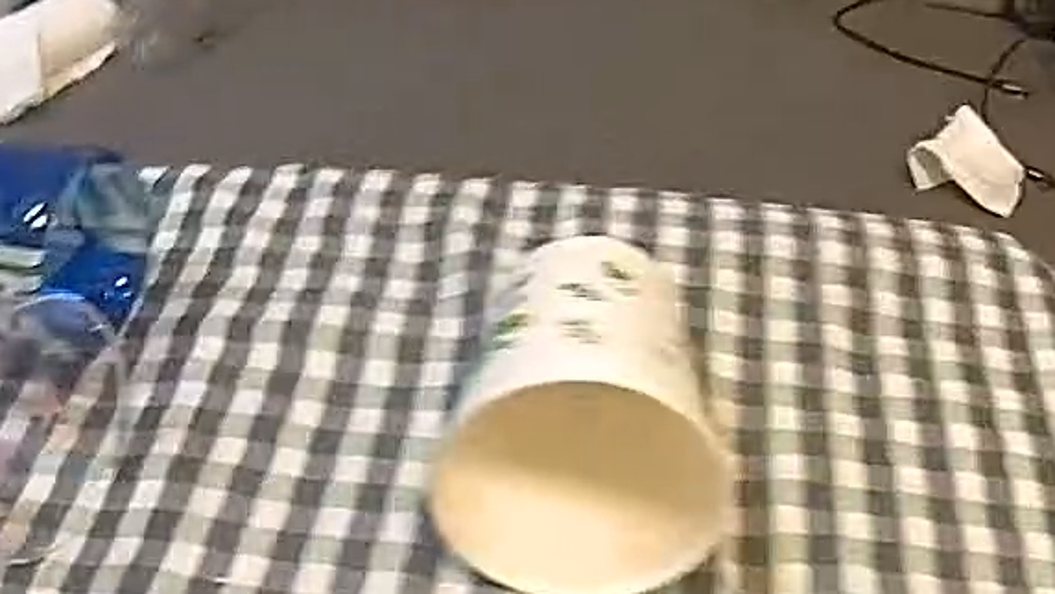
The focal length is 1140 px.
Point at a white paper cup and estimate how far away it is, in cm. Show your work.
Location: (580, 467)
Edge pixels: (432, 467), (700, 386)
Size in the image = √((700 - 432)² + (467 - 386)²) = 280 px
Actual size ≈ 6.5 cm
Distance = focal length · actual size / size in the image = 1140 · 6.5 / 280 = 26.5 cm
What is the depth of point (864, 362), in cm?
34.3
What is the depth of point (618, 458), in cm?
27.6
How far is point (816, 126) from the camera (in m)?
0.801
